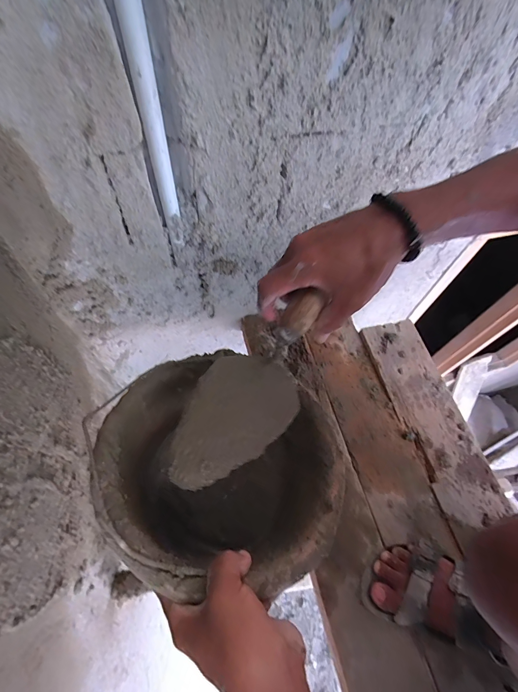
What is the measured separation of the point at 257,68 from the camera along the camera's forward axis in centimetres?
33.0

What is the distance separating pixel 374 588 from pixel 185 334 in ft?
1.777

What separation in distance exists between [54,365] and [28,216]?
20.5cm

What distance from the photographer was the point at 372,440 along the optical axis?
0.600 meters

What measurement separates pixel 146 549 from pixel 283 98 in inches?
18.12

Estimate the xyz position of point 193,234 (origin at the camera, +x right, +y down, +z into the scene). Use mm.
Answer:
(-99, -169, 495)

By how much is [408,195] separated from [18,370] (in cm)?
45.5

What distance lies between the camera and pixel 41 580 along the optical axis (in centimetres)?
35.3

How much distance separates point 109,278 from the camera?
0.523 m

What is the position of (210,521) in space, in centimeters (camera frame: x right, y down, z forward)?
(-6.1, 21.9, 41.0)

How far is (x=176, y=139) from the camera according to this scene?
1.263 feet

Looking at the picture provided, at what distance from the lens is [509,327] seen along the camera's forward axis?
1.334 metres

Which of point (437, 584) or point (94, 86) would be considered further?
point (437, 584)

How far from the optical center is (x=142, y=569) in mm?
255

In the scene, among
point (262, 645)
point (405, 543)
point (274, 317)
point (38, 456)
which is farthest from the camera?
point (405, 543)

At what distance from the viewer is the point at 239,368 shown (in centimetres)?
31.9

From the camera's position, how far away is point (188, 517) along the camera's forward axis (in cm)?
40.7

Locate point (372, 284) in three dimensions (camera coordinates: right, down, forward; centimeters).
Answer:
(9.2, -5.0, 26.7)

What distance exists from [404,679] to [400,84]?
75.7 cm

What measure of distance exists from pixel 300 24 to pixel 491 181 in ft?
0.746

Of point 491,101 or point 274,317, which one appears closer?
point 274,317

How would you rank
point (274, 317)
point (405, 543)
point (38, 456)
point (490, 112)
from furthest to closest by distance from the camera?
point (405, 543) → point (490, 112) → point (38, 456) → point (274, 317)
